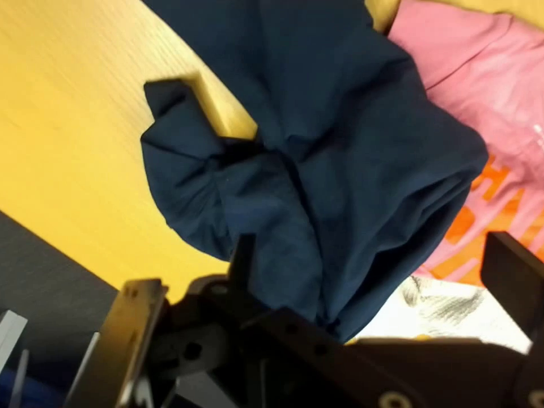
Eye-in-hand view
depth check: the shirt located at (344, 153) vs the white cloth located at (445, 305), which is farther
white cloth
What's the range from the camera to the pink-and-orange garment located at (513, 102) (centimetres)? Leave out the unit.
32.0
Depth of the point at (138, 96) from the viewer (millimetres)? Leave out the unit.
345
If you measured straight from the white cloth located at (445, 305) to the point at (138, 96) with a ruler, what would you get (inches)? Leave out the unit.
14.0
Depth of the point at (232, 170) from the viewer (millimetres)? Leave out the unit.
334
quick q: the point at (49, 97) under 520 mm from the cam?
yes
